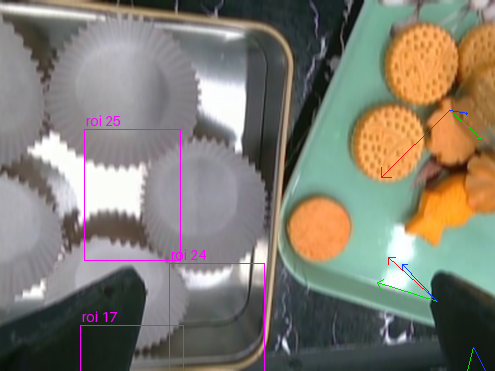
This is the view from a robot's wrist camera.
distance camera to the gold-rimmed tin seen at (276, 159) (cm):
25.9
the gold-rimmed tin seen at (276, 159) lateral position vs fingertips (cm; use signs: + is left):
+0.9
